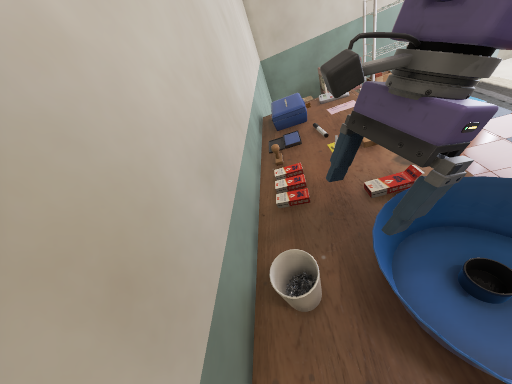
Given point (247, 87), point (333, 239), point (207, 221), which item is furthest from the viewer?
point (247, 87)

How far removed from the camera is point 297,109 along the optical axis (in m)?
0.885

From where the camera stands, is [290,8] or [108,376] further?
[290,8]

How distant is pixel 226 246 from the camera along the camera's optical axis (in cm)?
33.5

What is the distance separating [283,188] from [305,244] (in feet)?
0.674

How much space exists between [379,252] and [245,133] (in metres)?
0.533

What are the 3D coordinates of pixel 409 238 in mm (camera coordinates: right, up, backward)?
(305, -92, -373)

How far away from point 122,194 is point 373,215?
481 mm

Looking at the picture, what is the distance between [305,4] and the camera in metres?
1.849

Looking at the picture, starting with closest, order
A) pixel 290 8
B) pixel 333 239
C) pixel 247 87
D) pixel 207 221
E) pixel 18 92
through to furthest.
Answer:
pixel 18 92, pixel 207 221, pixel 333 239, pixel 247 87, pixel 290 8

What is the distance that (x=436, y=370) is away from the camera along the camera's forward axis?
9.76 inches

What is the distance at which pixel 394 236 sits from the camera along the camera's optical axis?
1.182 feet

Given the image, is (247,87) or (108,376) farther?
(247,87)

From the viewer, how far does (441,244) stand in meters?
0.347

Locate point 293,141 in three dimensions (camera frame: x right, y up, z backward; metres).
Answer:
(0.160, 0.215, -0.802)

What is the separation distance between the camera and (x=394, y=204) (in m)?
0.344

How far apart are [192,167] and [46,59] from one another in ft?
0.569

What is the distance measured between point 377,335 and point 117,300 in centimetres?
35.7

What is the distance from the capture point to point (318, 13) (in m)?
1.887

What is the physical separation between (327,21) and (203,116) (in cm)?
237.3

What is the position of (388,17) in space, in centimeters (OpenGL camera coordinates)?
(132.7, 174.8, -188.5)

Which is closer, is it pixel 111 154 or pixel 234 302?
pixel 111 154

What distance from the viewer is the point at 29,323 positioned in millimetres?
102
